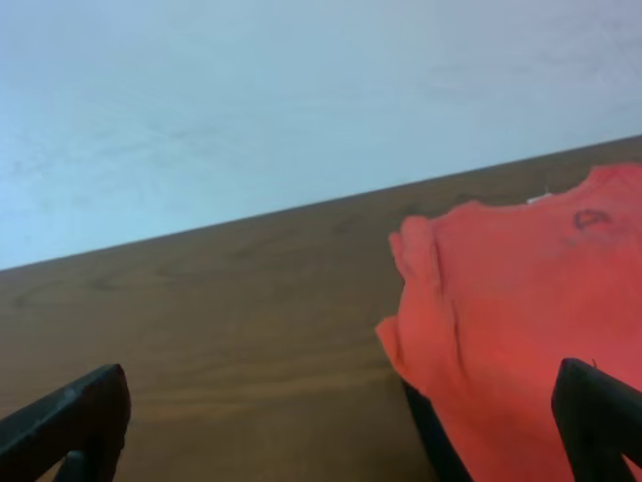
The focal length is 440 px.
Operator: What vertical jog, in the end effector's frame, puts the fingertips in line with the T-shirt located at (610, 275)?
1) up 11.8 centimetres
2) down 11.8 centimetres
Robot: 2) down 11.8 centimetres
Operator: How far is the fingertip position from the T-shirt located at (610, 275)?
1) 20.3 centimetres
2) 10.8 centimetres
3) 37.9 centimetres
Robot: 3) 37.9 centimetres
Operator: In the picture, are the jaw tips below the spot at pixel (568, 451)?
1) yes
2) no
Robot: 2) no
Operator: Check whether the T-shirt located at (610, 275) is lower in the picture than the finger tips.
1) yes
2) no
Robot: 2) no
